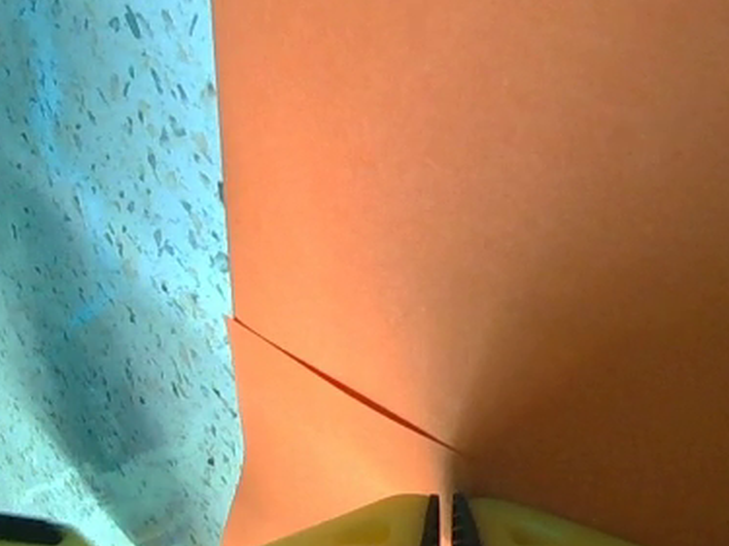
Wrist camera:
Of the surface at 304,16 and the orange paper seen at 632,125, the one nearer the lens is the orange paper seen at 632,125.
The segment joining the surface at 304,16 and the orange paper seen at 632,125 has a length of 4.2 centimeters.
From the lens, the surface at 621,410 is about 6.7 centimeters away.
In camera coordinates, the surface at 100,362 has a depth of 17.8 centimeters.
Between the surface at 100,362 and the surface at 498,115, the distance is 13.6 centimeters.
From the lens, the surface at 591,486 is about 7.3 centimeters away.
